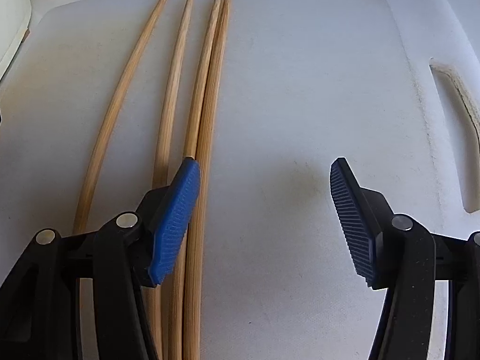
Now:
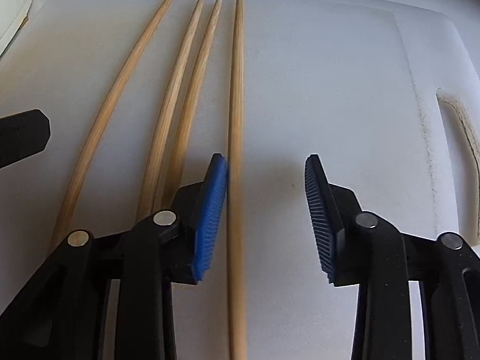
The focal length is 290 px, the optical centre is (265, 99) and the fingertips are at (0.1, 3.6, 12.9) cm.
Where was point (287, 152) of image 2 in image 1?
[288, 144]
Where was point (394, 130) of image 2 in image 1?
[390, 103]
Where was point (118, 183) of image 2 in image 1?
[130, 179]
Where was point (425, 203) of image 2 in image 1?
[425, 173]
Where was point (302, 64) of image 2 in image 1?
[296, 49]
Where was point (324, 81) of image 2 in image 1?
[318, 65]
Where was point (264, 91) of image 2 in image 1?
[261, 80]
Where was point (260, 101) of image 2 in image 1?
[258, 90]
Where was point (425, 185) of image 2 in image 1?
[424, 154]
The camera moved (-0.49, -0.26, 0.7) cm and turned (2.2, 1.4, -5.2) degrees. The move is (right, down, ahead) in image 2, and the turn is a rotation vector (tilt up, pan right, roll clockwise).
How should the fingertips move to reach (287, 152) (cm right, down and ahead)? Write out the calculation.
In image 1: (288, 144)
Lens distortion: small
With the camera's turn undone = (288, 144) rotated by (-2.2, -1.4, 5.2) degrees = (276, 157)
Shift in x = 276 - 287 = -11 px
Pixels from centre = 276 - 265 = 11 px
Depth = (focal length × move right - pixels from centre × move ahead) / shift = (290 × (-0.49) - 11 × 0.7) / (-11) = (-142.1 - 7.7) / (-11) = -149.8 / (-11) = 13.6 cm
Right of the camera = (x - centre x) × depth / focal length = (287 - 265) × 13.6 / 290 = 1.0 cm
Down from the camera = (y - centre y) × depth / focal length = (152 - 99) × 13.6 / 290 = 2.5 cm
From the fingertips = (right, down, depth) - fingertips = (1.0, 2.5, 13.6) - (0.1, 3.6, 12.9) = (0.9, -1.1, 0.7) cm
Is that point where the fingertips would close? maybe
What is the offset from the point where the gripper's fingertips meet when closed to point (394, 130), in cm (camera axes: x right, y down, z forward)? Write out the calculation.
In image 1: (390, 103)
Lens distortion: too large to triangulate
Estimated depth ≈ 14.3 cm
Right of the camera ≈ 6.9 cm
Down from the camera ≈ 1.7 cm
From the fingertips = (right, down, depth) - fingertips = (6.9, 1.7, 14.3) - (0.1, 3.6, 12.9) = (6.8, -1.9, 1.4) cm
Is that point where the fingertips would close? no
